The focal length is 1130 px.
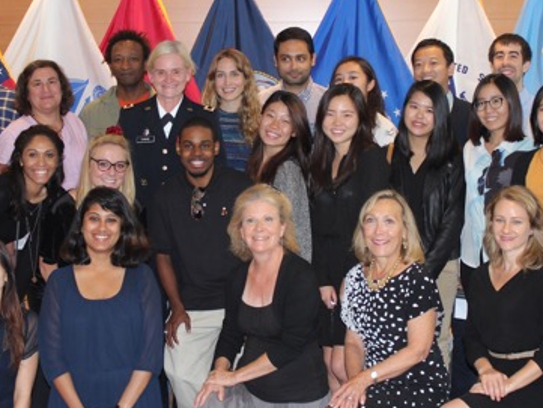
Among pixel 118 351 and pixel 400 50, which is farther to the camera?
pixel 400 50

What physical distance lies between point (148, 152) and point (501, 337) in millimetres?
1769

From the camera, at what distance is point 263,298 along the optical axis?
14.3 ft

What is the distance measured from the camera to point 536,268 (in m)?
4.21

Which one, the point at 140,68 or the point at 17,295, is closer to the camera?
the point at 17,295

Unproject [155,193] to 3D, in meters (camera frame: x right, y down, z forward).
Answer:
(-0.49, -0.04, 4.74)

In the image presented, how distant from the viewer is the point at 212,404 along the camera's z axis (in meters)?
4.39

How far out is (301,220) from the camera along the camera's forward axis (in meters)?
4.66

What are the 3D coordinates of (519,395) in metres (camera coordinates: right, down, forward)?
(0.92, 0.70, 4.23)

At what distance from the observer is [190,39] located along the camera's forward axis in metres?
6.65

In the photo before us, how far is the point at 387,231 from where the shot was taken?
166 inches

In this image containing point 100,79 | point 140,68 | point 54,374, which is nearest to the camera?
point 54,374

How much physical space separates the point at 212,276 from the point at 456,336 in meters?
1.12

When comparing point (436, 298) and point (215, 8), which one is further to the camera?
point (215, 8)

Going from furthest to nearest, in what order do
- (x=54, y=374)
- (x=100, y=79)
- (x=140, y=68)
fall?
(x=100, y=79)
(x=140, y=68)
(x=54, y=374)

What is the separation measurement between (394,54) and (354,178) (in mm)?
1875

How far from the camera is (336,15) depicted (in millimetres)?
6366

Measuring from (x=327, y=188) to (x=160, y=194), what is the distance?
69cm

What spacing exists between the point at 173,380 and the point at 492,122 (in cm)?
171

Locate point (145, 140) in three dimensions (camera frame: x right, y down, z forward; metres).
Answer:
(-0.57, -0.28, 5.05)

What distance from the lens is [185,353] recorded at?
4.67 meters

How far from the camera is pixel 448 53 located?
5401 mm

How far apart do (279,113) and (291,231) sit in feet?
1.87
